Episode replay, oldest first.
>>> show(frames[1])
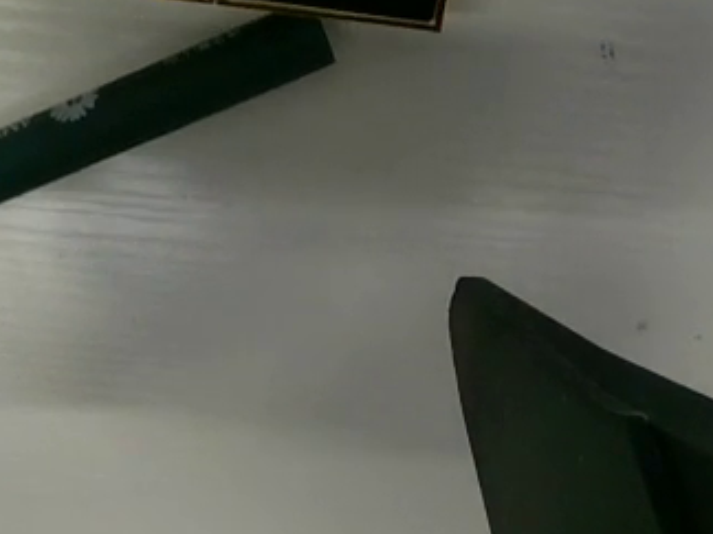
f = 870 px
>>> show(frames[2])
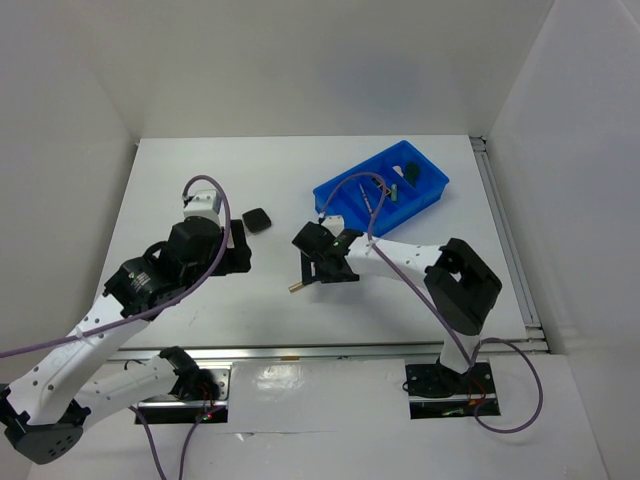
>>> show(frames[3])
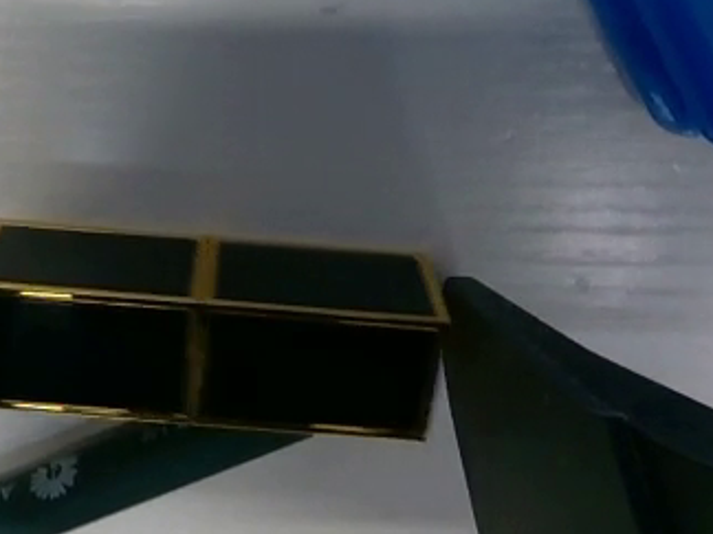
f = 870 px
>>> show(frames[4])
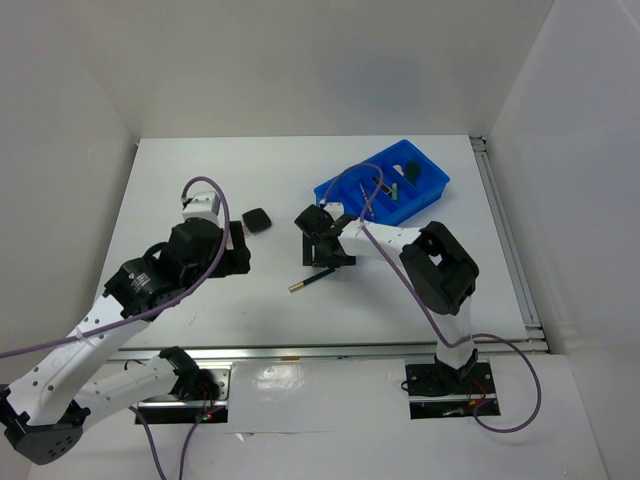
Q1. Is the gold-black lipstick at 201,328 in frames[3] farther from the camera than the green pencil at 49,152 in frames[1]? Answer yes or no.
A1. no

